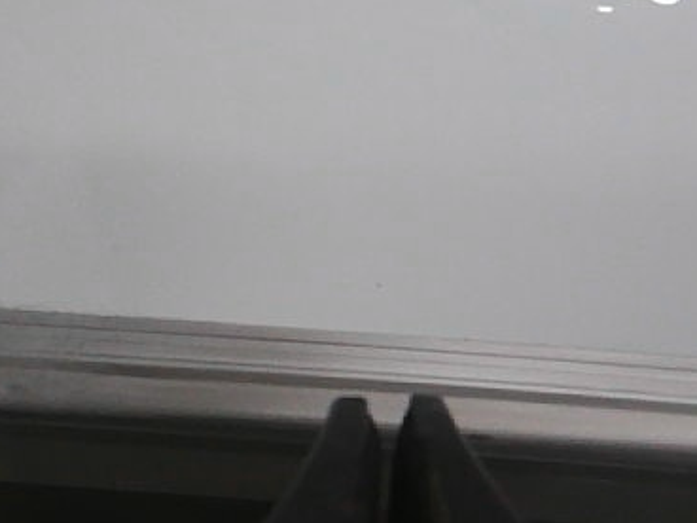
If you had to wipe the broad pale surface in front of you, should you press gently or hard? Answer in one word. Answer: Gently.
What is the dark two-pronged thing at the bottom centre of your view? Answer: It looks like the tips of your own gripper's fingers.
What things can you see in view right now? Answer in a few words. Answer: Pale flat surface, metallic edging, dark gripper fingers.
Compute the depth of point [322, 323] in camera coordinates. I need it in metres. Answer: It's roughly 0.189 m from the lens.
For this image, determine the depth of point [258, 345]. I need it in metres. Answer: It's 0.189 m away.
I'd like the distance from the camera to point [216, 421]. I need it in metres. Answer: I'd say 0.183 m.
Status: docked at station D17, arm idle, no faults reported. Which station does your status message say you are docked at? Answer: I am docked at station D17.
Find the depth of the rail at [349, 362]. I need it in metres. Answer: I'd say 0.187 m.
